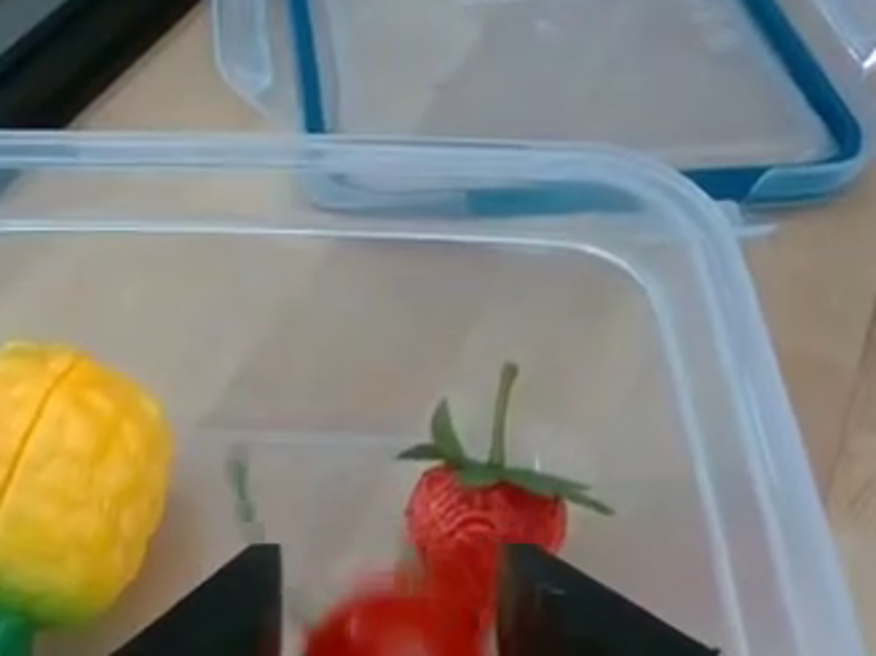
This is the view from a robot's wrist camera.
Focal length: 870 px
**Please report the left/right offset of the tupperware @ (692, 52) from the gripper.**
Right 113 millimetres.

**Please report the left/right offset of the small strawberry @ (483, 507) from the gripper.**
Right 22 millimetres.

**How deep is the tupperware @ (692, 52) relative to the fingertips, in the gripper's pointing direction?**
~215 millimetres.

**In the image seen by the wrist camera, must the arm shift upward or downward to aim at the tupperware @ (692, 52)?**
Up.

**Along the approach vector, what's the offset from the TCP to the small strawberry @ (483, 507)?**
~57 millimetres.

